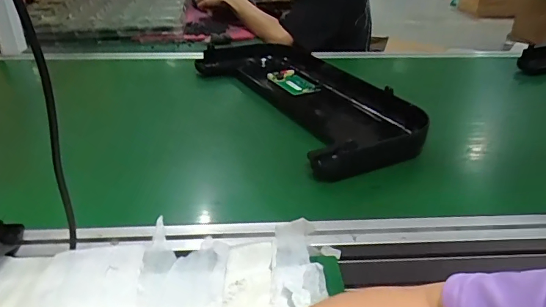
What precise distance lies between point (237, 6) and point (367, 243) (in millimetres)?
884

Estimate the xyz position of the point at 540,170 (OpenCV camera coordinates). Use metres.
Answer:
(0.532, 0.033, 0.864)

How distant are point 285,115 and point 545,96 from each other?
52.1cm

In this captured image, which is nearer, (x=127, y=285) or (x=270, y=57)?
(x=127, y=285)

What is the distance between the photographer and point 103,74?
1.003 meters

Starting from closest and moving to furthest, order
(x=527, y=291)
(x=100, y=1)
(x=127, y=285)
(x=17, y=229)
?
(x=527, y=291), (x=127, y=285), (x=17, y=229), (x=100, y=1)

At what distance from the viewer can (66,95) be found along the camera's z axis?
3.396 feet

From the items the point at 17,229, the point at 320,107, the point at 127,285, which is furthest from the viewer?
the point at 320,107

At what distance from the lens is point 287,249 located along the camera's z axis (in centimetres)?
42.5

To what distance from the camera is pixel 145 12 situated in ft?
4.313

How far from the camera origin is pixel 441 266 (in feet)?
1.516

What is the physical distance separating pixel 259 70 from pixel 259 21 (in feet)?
0.845

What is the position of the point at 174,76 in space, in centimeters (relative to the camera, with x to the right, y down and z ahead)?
(-20.8, -16.3, 91.7)

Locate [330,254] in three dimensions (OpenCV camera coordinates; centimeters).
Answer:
(5.7, 10.0, 43.2)

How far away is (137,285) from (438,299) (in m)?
0.247

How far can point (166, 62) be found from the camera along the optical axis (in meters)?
0.966

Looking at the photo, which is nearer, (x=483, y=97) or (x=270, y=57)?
(x=270, y=57)

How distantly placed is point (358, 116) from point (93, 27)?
2.354 feet

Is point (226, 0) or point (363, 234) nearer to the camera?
point (363, 234)

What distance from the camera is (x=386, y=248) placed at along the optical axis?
44.8cm

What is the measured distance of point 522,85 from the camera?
845 mm

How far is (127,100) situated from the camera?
100.7 centimetres

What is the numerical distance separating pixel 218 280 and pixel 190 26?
902 millimetres
